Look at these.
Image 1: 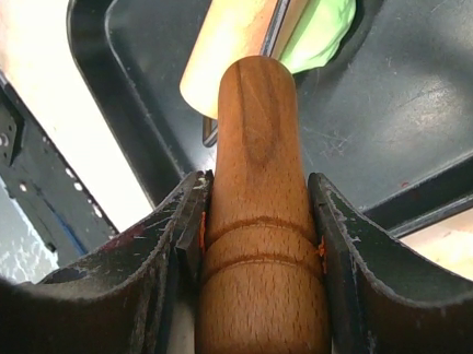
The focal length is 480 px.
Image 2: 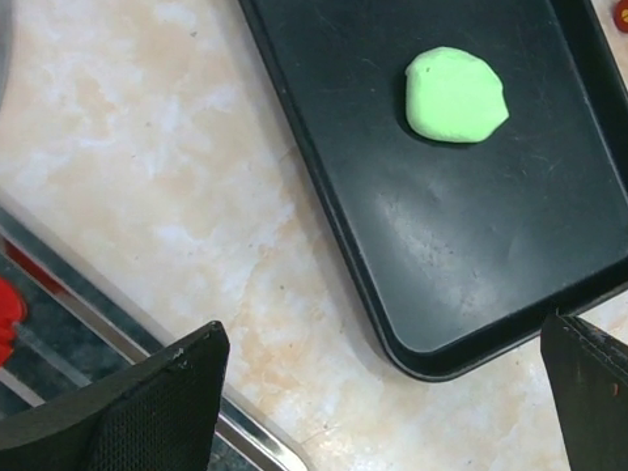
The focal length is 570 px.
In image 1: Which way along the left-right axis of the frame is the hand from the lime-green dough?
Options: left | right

left

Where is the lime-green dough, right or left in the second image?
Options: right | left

right

